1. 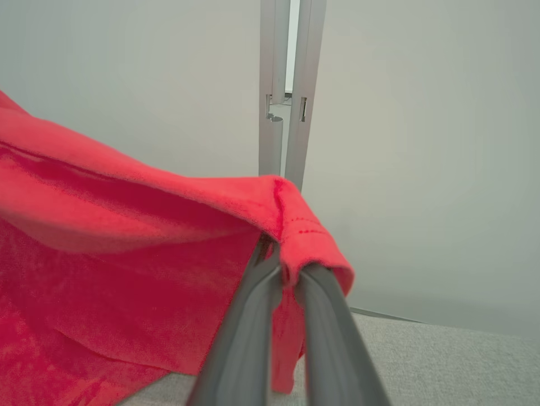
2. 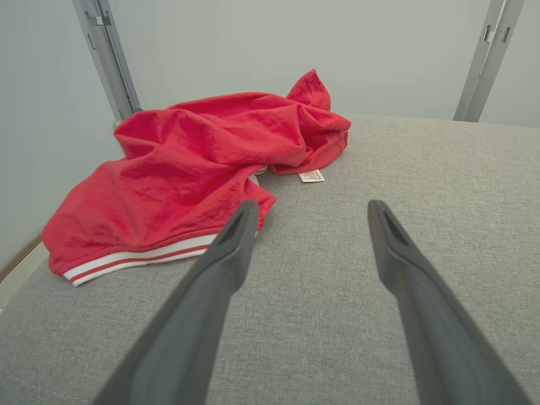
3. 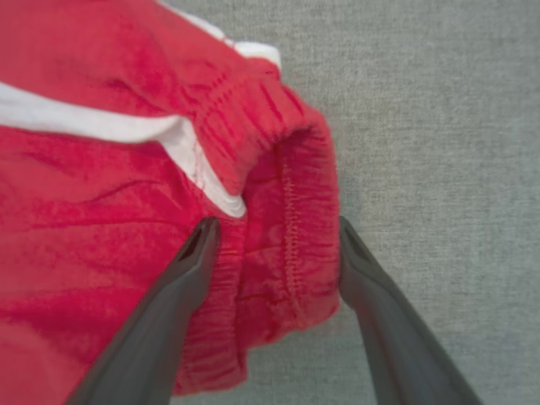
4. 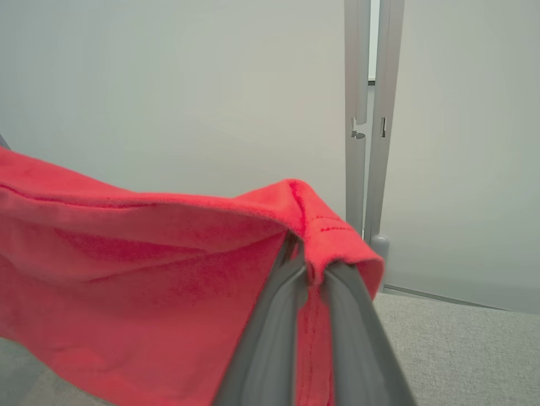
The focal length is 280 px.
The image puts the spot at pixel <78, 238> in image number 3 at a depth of 10.3 cm.
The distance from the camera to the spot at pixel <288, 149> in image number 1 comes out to 45.4 cm.
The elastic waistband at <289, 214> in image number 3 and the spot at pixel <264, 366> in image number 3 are 6.1 cm apart.
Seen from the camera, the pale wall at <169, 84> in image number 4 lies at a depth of 57.4 cm.
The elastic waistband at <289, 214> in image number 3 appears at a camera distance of 9.7 cm.
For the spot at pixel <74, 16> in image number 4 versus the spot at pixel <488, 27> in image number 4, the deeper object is the spot at pixel <74, 16> in image number 4.
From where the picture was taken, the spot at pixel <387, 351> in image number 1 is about 24.7 cm away.
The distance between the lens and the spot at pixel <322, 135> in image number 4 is 52.5 cm.
